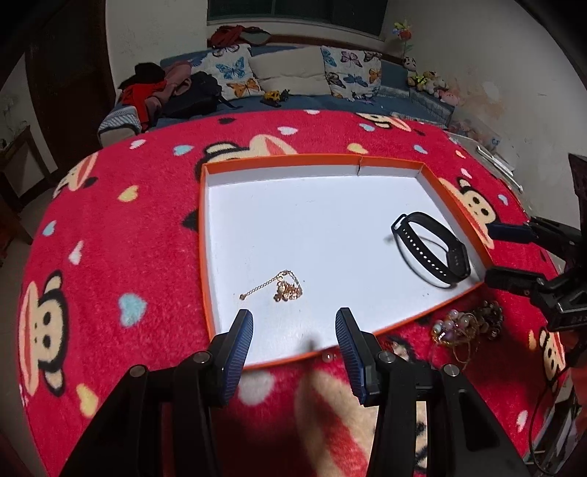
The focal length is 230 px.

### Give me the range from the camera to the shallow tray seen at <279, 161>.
23 centimetres

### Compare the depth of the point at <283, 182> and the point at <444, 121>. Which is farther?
the point at <444, 121>

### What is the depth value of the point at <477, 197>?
30 centimetres

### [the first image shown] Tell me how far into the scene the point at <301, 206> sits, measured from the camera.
23 centimetres

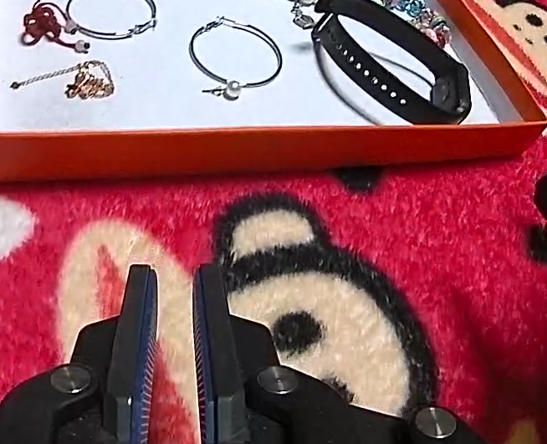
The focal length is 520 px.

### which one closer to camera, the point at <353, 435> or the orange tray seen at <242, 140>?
the point at <353, 435>

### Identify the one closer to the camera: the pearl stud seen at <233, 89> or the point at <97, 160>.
the point at <97, 160>

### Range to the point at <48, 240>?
18 centimetres

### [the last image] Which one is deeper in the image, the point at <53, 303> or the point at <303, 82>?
the point at <303, 82>

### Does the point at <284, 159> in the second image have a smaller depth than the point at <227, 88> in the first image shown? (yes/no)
yes

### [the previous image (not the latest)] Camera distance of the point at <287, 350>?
15 centimetres

